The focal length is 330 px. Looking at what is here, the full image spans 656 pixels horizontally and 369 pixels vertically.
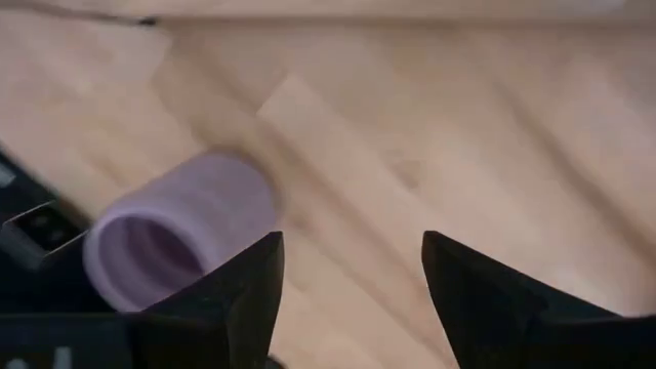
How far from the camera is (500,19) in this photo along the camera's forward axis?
7.96 inches

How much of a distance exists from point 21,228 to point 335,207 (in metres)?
0.26

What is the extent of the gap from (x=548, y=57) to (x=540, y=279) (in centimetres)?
16.4

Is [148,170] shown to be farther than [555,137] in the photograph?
Yes

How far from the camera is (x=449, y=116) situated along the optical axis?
22.9 centimetres

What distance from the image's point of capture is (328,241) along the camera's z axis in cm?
27.9

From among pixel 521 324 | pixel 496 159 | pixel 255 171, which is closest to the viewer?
pixel 521 324

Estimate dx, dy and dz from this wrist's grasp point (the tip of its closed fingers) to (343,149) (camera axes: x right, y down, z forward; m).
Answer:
(0.003, -0.047, 0.140)

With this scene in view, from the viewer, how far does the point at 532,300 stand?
6.2 centimetres

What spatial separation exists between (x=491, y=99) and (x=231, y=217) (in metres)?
0.19

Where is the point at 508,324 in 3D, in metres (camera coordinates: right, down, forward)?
(0.036, 0.027, 0.065)

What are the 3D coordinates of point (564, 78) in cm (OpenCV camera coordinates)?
(15.1, -6.9, 20.9)

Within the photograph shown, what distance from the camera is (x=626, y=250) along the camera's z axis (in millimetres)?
239

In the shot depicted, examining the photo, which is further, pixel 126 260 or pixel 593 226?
pixel 593 226

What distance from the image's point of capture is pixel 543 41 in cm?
20.4

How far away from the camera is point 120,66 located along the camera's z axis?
25.7 centimetres

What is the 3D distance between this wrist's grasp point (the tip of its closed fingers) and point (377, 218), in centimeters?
15.8

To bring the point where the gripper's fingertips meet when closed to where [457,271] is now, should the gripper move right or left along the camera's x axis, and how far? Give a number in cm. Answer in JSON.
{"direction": "right", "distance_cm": 2.2}

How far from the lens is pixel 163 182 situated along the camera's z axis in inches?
8.06

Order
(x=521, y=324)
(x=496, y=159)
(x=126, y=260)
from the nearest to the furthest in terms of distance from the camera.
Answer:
1. (x=521, y=324)
2. (x=126, y=260)
3. (x=496, y=159)

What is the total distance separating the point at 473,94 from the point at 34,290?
39.0cm

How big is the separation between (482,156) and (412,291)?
12.6cm

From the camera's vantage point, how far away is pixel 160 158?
0.28m

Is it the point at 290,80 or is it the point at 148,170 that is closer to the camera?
the point at 290,80

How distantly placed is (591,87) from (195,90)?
0.895 feet

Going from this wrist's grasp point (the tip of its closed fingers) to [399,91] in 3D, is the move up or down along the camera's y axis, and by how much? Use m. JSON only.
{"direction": "up", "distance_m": 0.084}

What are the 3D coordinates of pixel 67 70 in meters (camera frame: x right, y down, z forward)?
(-0.210, -0.095, 0.267)
